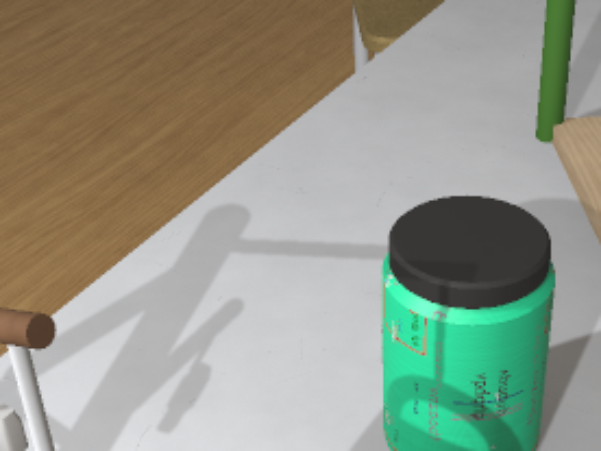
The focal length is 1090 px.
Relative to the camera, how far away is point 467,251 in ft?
1.655

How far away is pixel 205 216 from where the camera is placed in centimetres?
78.2

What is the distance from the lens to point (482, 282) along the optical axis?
1.589ft

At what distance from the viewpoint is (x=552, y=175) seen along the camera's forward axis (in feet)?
2.641

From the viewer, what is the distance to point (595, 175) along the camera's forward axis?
30.41 inches
